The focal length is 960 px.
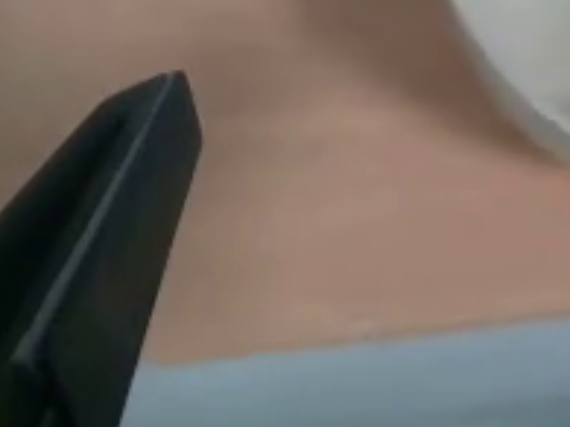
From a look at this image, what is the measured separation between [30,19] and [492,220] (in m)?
0.156

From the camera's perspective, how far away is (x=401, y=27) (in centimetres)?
30.0

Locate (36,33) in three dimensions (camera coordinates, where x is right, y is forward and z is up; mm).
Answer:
(-74, 313, 56)

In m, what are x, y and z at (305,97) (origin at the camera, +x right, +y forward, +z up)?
(0.007, 0.298, 0.036)

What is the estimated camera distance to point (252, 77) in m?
0.302

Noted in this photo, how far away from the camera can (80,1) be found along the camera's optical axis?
31.5cm

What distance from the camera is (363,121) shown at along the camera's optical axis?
294 mm

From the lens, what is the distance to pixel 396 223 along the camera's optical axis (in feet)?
0.934

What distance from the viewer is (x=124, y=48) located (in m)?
0.309

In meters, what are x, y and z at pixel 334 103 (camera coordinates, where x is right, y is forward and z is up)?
(0.016, 0.297, 0.034)

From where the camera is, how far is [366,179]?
0.290 meters

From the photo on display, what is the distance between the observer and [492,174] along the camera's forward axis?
284mm

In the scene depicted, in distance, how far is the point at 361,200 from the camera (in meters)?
0.288
